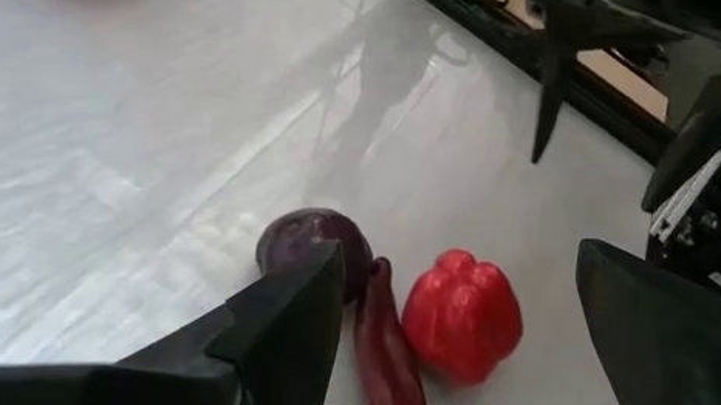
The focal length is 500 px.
Input: the red bell pepper, width
Output: 7.6 cm
Input: Please report the distance between the lens and the red bell pepper.
Output: 28.3 cm
